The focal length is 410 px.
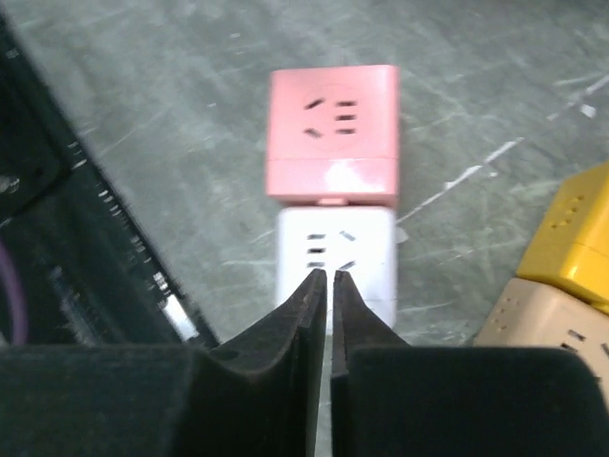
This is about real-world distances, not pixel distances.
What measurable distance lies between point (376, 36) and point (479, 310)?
6.68 inches

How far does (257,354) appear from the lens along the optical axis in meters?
0.07

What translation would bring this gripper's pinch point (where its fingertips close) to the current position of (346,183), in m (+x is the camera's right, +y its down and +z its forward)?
(0.009, -0.037, 0.028)

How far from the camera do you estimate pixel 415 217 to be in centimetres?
23.5

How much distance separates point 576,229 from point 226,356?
0.537ft

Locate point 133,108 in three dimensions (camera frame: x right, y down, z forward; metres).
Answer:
(-0.108, -0.077, 0.273)

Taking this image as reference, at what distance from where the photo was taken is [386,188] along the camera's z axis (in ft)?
0.57

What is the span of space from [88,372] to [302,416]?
0.170ft

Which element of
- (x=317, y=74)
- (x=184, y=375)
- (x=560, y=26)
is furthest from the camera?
(x=560, y=26)

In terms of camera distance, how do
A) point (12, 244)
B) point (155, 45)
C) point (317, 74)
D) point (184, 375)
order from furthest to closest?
point (12, 244) > point (155, 45) > point (317, 74) > point (184, 375)

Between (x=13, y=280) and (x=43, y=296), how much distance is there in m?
0.02

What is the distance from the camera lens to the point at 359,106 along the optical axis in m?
0.18

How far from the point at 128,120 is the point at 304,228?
0.512ft

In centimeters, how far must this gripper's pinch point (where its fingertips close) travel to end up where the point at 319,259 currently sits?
4.0

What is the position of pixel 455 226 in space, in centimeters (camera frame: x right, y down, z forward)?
(8.7, -0.1, 23.0)

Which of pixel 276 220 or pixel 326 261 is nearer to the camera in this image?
pixel 326 261

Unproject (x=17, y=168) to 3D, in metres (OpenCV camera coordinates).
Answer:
(-0.185, -0.039, 0.284)

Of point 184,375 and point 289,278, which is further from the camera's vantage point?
point 289,278

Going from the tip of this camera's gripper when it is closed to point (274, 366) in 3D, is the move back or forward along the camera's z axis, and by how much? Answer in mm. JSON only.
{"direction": "back", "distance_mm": 87}

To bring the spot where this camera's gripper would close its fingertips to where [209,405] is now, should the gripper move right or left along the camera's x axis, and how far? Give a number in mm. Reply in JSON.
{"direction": "left", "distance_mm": 17}

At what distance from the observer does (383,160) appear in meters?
0.17

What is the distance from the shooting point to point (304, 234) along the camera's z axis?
0.19 meters

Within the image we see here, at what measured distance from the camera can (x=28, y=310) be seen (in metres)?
0.29

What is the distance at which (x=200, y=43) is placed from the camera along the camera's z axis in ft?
0.86

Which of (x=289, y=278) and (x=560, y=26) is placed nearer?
(x=289, y=278)

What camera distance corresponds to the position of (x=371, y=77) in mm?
179

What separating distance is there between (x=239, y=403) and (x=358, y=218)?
5.70 inches
